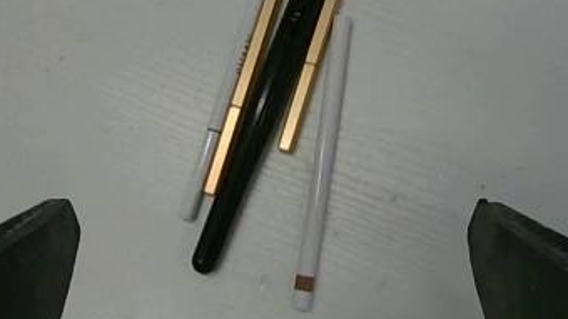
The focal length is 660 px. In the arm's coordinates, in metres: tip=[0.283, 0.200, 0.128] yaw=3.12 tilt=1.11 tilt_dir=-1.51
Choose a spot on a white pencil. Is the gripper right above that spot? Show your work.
White pencil: pixel (321, 167)
Spot straight below the gripper: (321, 250)
Gap right in the picture ~ 0.000 m
Gap up in the picture ~ 0.034 m
Picture right, in the arm's axes = (cos(yaw), sin(yaw)) = (cos(3.12), sin(3.12)) = (-1.000, 0.022)
Picture up, in the arm's axes = (-sin(yaw), cos(yaw)) = (-0.022, -1.000)
Move = gap right * picture right + gap up * picture up = 0.000 * (-1.000, 0.022) + 0.034 * (-0.022, -1.000) = (-0.001, -0.034) m
Goal = tip + move = (0.283, 0.200) + (-0.001, -0.034) = (0.282, 0.166) m
Length of the move = sqrt((-0.001)**2 + (-0.034)**2) = 0.034 m
Lined up (within 0.02 m)? 0.034 >= 0.02, so no
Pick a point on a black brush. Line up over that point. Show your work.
Black brush: pixel (283, 59)
Spot straight below the gripper: (321, 250)
Gap right in the picture ~ -0.015 m
Gap up in the picture ~ 0.081 m
Picture right, in the arm's axes = (cos(yaw), sin(yaw)) = (cos(3.12), sin(3.12)) = (-1.000, 0.022)
Picture up, in the arm's axes = (-sin(yaw), cos(yaw)) = (-0.022, -1.000)
Move = gap right * picture right + gap up * picture up = -0.015 * (-1.000, 0.022) + 0.081 * (-0.022, -1.000) = (0.013, -0.081) m
Goal = tip + move = (0.283, 0.200) + (0.013, -0.081) = (0.296, 0.119) m
Length of the move = sqrt(0.013**2 + (-0.081)**2) = 0.082 m
Lined up before moving (within 0.02 m)? 0.082 >= 0.02, so no
